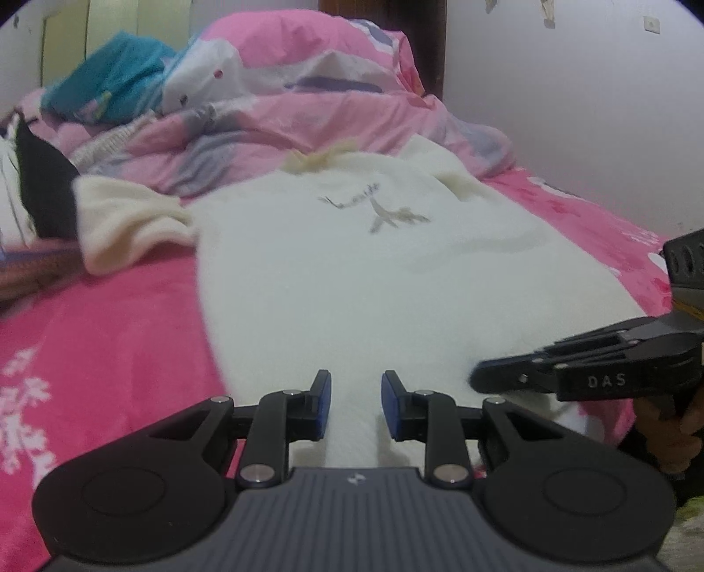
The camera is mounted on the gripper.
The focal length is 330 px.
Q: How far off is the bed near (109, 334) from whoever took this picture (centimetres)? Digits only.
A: 23
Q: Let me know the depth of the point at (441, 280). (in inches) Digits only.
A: 12
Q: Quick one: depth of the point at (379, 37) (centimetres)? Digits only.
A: 72
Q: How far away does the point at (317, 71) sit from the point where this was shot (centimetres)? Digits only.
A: 63
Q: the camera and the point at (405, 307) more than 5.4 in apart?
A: Yes.
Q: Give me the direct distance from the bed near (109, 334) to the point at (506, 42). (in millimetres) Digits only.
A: 2139
